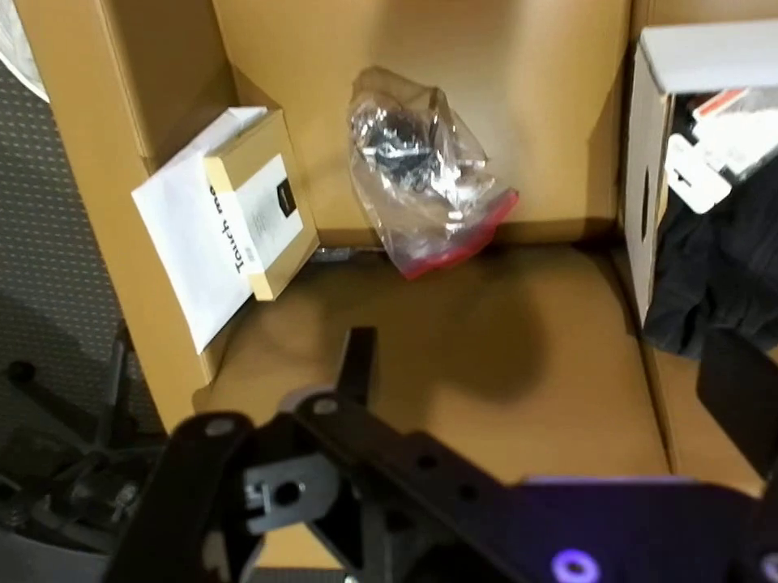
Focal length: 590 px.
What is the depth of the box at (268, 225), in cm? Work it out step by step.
Physical size ≈ 22.1 cm
Opposite edges: (241, 134), (286, 283)
Apparent size = √((286 − 241)² + (283 − 134)²) = 156 px
Depth = focal length × physical size ÷ apparent size = 590 × 22.1 ÷ 156 = 83.6 cm
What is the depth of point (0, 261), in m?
1.591
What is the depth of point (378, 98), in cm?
81.1
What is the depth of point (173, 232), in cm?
69.5
